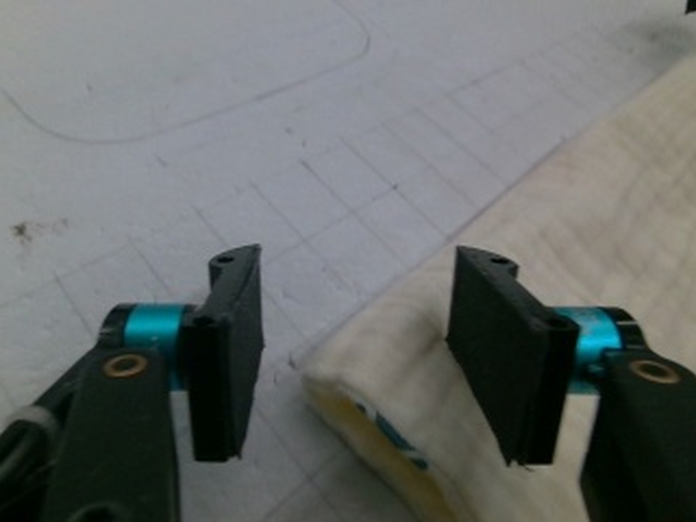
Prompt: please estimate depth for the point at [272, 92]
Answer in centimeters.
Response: About 17.0 centimeters.

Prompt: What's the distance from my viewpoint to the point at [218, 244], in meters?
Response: About 0.127 meters.

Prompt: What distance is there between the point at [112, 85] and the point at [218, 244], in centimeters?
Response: About 7.2 centimeters.

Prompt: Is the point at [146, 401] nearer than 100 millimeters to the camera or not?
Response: Yes.

